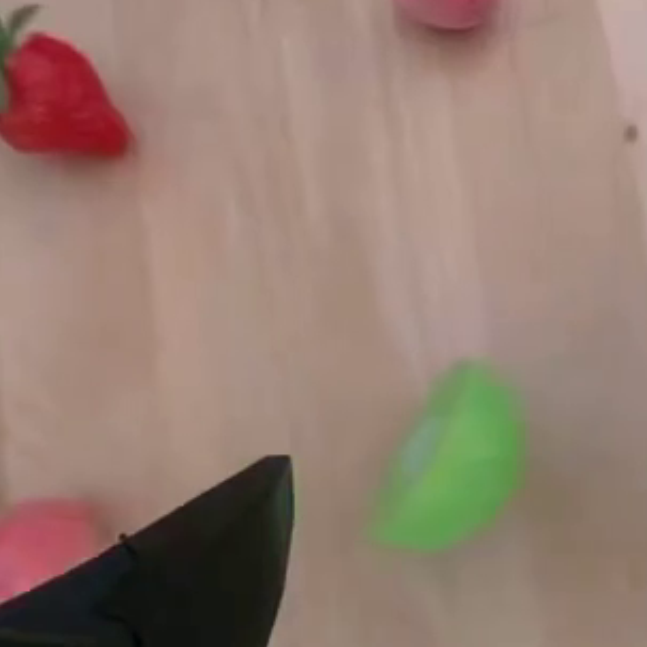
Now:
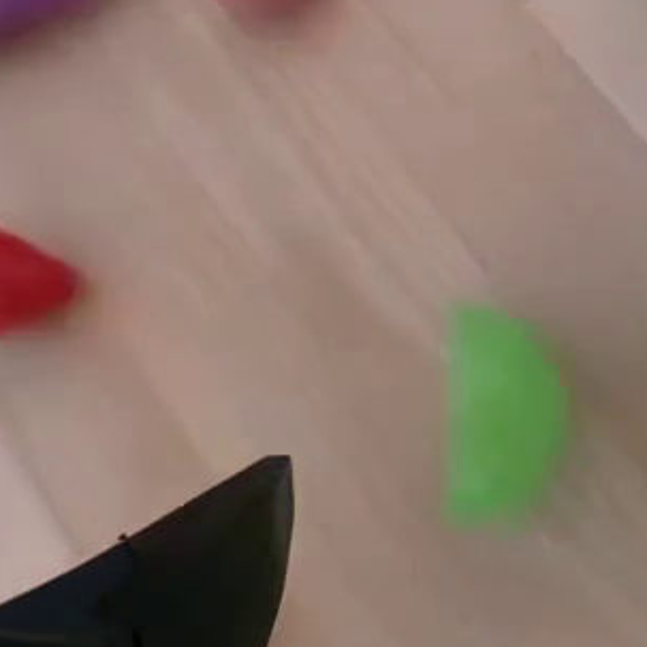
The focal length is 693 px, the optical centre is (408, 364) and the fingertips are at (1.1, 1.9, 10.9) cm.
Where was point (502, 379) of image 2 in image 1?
[481, 448]
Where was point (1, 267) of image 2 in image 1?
[65, 89]
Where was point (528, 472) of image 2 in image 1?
[463, 526]
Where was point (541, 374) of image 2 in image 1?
[510, 450]
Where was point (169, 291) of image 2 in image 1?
[209, 201]
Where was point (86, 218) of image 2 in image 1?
[164, 91]
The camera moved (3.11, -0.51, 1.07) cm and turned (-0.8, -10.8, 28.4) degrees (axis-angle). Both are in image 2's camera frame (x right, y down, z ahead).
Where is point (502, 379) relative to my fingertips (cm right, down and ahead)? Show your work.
Match in image 1: (481, 448)
Lens distortion: small
With the camera's turn undone = (481, 448) rotated by (0.8, 10.8, -28.4) degrees = (643, 363)
Shift in x = 643 − 502 = 141 px
Pixels from centre = 643 − 408 = 235 px
Depth = (focal length × move right − pixels from centre × move ahead) / shift = (693 × 3.11 − 235 × 1.07) / 141 = (2155.23 − 251.45) / 141 = 1903.78 / 141 = 13.5 cm
Right of the camera = (x − centre x) × depth / focal length = (502 − 408) × 13.5 / 693 = 1.8 cm
Down from the camera = (y − centre y) × depth / focal length = (379 − 364) × 13.5 / 693 = 0.3 cm
Offset = (right, down, depth) − fingertips = (1.8, 0.3, 13.5) − (1.1, 1.9, 10.9) = (0.7, -1.6, 2.6) cm
Between the fingers? no
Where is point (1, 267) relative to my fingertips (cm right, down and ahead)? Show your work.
Match in image 1: (65, 89)
Lens distortion: small
With the camera's turn undone = (65, 89) rotated by (0.8, 10.8, -28.4) degrees = (128, 252)
Shift in x = 128 − 1 = 127 px
Pixels from centre = 128 − 408 = -280 px
Depth = (focal length × move right − pixels from centre × move ahead) / shift = (693 × 3.11 − (-280) × 1.07) / 127 = (2155.23 − (-299.6)) / 127 = 2454.83 / 127 = 19.3 cm
Right of the camera = (x − centre x) × depth / focal length = (1 − 408) × 19.3 / 693 = -11.3 cm
Down from the camera = (y − centre y) × depth / focal length = (267 − 364) × 19.3 / 693 = -2.7 cm
Offset = (right, down, depth) − fingertips = (-11.3, -2.7, 19.3) − (1.1, 1.9, 10.9) = (-12.4, -4.6, 8.4) cm
Between the fingers? no
